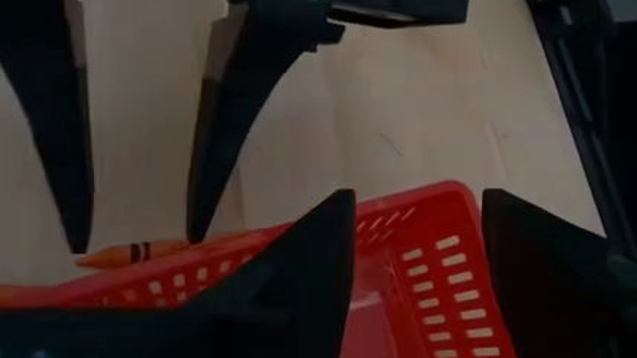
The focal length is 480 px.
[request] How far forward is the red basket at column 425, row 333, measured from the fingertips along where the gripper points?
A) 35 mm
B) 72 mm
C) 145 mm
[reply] B) 72 mm
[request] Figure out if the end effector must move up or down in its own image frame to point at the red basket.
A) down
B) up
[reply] A) down
